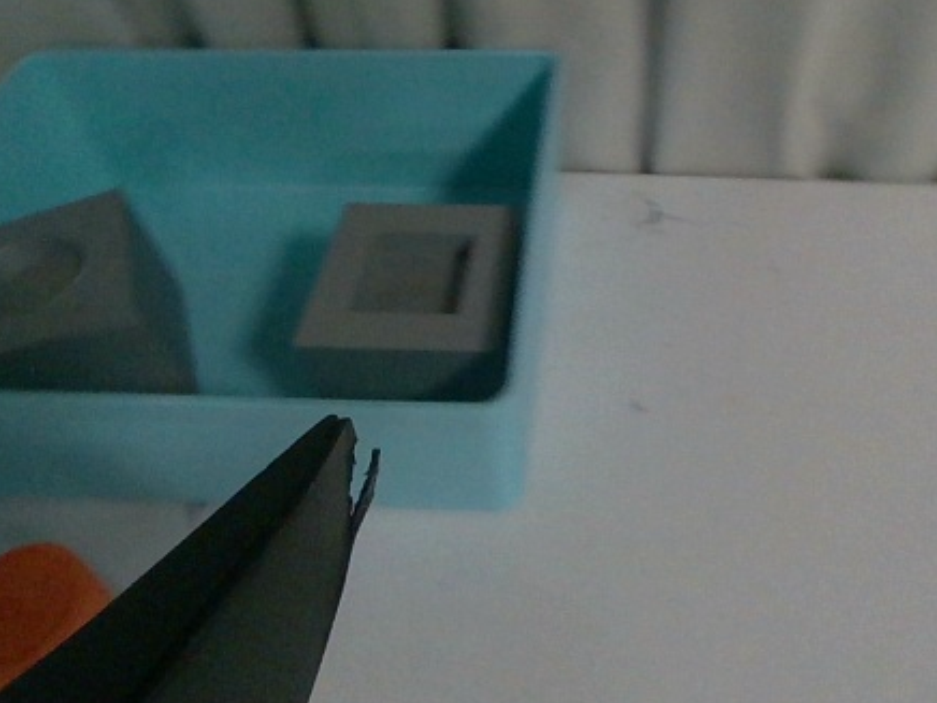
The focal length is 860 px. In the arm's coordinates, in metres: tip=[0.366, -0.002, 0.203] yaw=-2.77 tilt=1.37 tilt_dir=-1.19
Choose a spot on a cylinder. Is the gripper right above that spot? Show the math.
Cylinder: at (22, 611)
Spot straight below the gripper: below the image
Gap right in the image ≈ -0.215 m
Gap up in the image ≈ 0.070 m
Image right, in the arm's axes = (cos(yaw), sin(yaw)) = (cos(-2.77), sin(-2.77)) = (-0.932, -0.363)
Image up, in the arm's axes = (-sin(yaw), cos(yaw)) = (0.363, -0.932)
Move = gap right · image right + gap up · image up = -0.215 · (-0.932, -0.363) + 0.070 · (0.363, -0.932) = (0.226, 0.013) m
Target = tip + move = (0.366, -0.002) + (0.226, 0.013) = (0.592, 0.011) m
Distance to move = √(0.226² + 0.013²) = 0.226 m
Lined up (within 0.02 m)? 0.226 ≥ 0.02, so no
